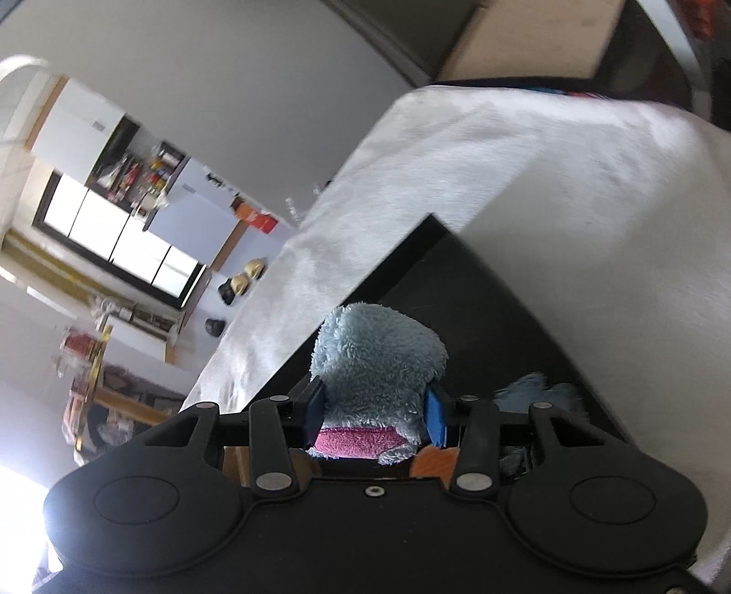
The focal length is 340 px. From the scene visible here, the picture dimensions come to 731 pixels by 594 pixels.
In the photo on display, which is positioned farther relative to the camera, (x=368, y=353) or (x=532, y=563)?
(x=368, y=353)

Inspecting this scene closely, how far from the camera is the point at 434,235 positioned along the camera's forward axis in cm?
30.0

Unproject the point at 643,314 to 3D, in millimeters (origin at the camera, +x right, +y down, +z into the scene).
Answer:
(156, 8, 154)

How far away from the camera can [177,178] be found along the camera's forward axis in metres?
1.96

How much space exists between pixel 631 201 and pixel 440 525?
9.40 inches

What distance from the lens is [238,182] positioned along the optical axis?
1.24m

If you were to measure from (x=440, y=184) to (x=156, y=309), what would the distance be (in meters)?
3.05

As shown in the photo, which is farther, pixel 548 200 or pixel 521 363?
pixel 548 200

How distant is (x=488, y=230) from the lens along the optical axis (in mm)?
277

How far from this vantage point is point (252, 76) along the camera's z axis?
41.51 inches

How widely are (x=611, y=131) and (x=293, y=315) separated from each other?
43.2 cm

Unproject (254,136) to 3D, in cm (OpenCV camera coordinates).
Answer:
(-48.4, -65.7, 118.1)

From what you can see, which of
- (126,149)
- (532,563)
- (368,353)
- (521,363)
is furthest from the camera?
(126,149)

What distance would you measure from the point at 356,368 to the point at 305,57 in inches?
56.26

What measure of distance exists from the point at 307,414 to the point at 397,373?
0.04 m

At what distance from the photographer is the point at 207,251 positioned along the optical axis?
2324mm

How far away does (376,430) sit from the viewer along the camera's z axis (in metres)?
0.12

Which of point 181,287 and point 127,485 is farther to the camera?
point 181,287

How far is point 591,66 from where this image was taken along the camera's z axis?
0.26 m

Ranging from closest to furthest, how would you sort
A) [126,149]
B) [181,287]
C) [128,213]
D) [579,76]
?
[579,76], [126,149], [128,213], [181,287]

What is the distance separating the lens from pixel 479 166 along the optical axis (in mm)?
314

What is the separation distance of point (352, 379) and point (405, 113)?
18.79 inches

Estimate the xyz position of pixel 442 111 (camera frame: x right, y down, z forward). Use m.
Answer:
(0.089, -0.254, 0.399)
